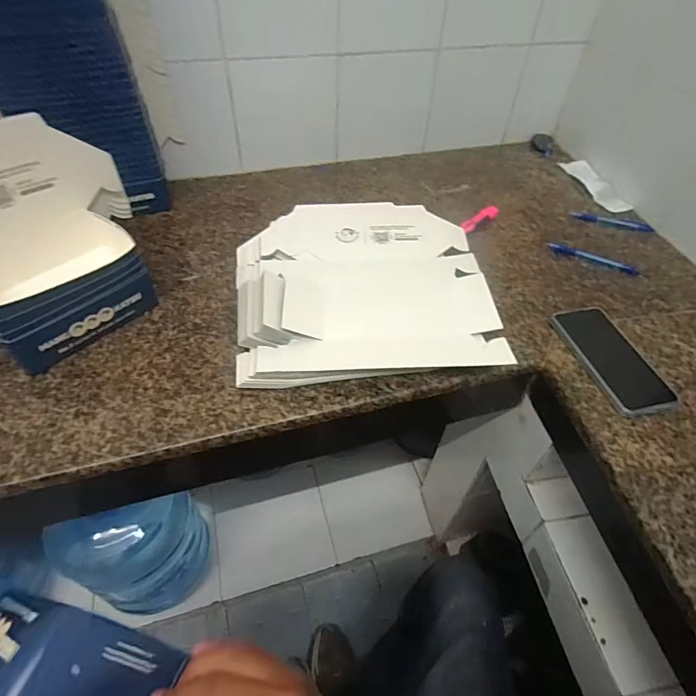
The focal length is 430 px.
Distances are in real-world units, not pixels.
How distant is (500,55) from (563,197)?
1.041 feet

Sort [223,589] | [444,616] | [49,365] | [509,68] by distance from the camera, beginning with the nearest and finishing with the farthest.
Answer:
[49,365], [444,616], [509,68], [223,589]

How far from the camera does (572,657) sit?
1.896 ft

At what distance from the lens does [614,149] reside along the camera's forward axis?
866 mm

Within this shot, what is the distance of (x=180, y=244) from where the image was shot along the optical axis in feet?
2.345

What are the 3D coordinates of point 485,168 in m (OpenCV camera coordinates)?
(0.296, -0.386, 0.932)

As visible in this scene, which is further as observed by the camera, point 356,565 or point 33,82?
point 356,565

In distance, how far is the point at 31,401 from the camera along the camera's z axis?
1.647 feet

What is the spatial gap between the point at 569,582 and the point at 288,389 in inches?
17.97

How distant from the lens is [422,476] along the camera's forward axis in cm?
129.6

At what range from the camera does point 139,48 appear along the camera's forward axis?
0.673m

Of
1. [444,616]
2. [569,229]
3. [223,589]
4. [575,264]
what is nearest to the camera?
[444,616]

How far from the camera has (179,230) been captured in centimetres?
73.7

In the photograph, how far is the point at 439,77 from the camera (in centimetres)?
87.1

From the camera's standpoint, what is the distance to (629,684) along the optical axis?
0.505 m

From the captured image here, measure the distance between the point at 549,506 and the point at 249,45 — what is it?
0.889m

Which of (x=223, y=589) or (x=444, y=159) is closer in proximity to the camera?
(x=444, y=159)

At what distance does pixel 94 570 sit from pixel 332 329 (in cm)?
72.6

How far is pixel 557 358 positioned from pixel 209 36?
2.433 ft

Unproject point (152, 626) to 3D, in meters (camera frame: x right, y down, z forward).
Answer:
(-0.460, 0.655, 1.018)

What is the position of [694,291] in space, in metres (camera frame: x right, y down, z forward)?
(0.534, -0.087, 0.666)

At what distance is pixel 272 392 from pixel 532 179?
0.730 meters

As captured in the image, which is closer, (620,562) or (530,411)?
(620,562)
